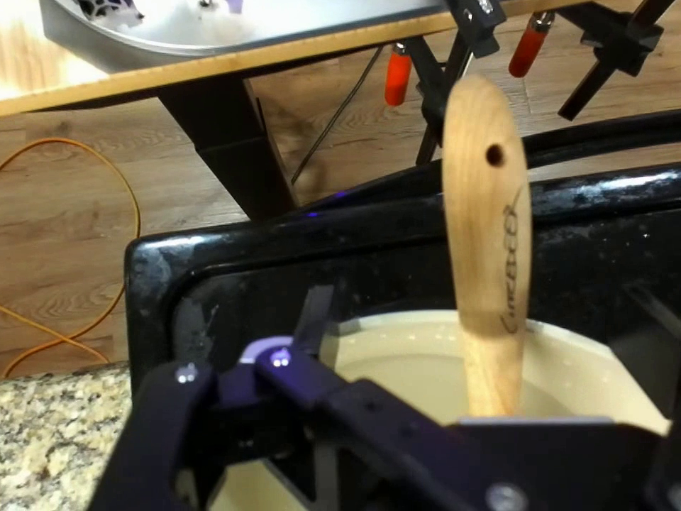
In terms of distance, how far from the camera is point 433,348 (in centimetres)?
16.7

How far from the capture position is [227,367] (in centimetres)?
27.6

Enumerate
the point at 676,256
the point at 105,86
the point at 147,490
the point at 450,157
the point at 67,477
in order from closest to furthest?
1. the point at 147,490
2. the point at 450,157
3. the point at 676,256
4. the point at 67,477
5. the point at 105,86

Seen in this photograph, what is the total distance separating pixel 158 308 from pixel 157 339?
1.6cm

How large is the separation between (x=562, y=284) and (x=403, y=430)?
0.745 ft

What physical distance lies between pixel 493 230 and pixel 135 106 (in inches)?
52.97

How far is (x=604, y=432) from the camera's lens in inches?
3.54

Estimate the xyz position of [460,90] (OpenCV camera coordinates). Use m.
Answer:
(0.032, -0.044, 0.135)

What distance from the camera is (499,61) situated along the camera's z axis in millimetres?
1303

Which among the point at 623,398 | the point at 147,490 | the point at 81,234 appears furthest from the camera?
the point at 81,234

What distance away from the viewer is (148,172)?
1.28m

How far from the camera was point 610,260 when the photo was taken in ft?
0.93

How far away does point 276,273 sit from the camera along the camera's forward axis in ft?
0.94

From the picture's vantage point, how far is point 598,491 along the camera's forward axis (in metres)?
0.08

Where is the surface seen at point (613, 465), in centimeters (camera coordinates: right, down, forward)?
(4.5, 3.4, 8.2)

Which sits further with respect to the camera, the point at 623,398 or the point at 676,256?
the point at 676,256

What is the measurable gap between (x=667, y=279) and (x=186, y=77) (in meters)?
0.32

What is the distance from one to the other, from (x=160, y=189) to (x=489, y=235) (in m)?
1.24

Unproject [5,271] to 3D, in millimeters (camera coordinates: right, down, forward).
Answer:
(-756, 36, 1244)

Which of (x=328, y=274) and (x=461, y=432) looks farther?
(x=328, y=274)

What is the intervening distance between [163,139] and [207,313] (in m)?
1.12

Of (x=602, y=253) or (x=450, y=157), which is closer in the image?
(x=450, y=157)

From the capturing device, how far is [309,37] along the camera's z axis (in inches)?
13.31
